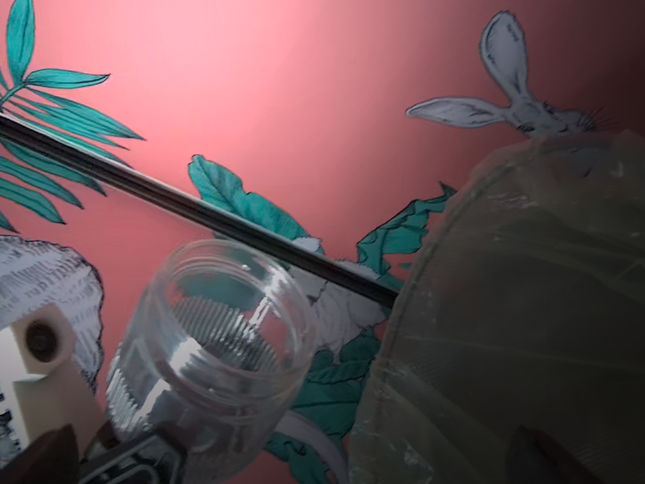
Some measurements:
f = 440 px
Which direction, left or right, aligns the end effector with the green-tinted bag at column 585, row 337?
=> right
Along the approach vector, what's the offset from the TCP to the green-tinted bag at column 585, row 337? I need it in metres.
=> ~0.206m
